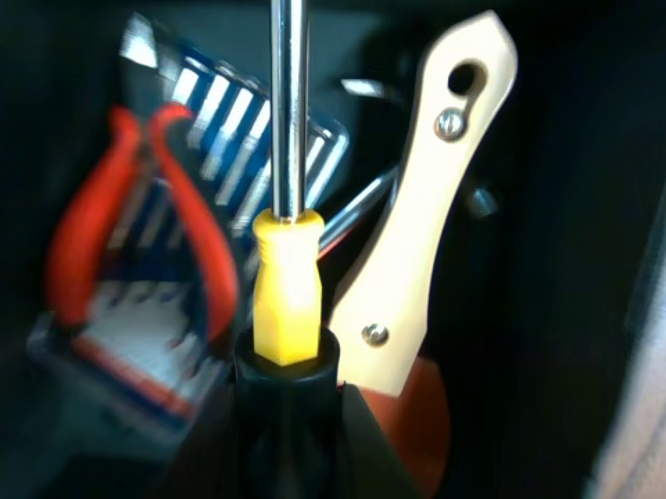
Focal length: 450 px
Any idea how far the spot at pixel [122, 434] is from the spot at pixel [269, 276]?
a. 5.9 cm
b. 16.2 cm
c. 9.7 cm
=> b. 16.2 cm
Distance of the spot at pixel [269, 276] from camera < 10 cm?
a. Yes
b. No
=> a. Yes
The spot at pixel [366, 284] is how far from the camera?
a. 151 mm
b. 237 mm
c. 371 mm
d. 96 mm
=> a. 151 mm
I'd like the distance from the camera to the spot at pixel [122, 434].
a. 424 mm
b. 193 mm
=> b. 193 mm
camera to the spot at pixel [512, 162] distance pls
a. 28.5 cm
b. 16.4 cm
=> b. 16.4 cm
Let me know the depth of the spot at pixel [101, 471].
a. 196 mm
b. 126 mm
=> a. 196 mm
